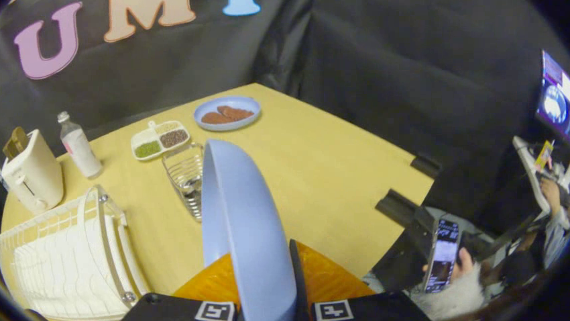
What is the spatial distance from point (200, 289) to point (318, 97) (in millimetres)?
1257

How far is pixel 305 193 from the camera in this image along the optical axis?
0.409m

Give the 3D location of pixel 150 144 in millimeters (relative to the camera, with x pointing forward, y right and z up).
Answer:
(510, -360, 50)

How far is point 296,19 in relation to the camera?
920 mm

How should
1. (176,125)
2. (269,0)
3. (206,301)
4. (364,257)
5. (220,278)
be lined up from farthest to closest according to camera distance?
(269,0) > (176,125) > (364,257) > (220,278) > (206,301)

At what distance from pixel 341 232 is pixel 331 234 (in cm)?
1.8

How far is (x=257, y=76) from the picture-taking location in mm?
1001

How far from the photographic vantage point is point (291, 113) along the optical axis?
671mm

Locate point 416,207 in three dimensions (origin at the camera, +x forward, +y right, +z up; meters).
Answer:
(0.341, 0.240, -0.097)

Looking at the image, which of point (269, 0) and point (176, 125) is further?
point (269, 0)

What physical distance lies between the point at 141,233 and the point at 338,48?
3.813 ft

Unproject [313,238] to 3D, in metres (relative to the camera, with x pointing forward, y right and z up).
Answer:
(0.328, 0.046, -0.141)

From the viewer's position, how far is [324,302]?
0.216 ft

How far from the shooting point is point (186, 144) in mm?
527

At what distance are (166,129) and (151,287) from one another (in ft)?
1.621

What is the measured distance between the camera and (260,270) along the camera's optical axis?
0.251 ft

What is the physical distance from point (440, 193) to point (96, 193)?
129.9cm

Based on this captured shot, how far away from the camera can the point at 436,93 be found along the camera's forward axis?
2.427ft

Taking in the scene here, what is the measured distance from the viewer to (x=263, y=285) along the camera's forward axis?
7.2 cm

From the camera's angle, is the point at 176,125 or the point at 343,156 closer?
the point at 343,156

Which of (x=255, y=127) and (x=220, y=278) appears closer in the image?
(x=220, y=278)

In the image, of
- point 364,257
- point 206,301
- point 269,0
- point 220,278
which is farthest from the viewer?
point 269,0

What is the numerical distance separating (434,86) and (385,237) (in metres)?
0.813
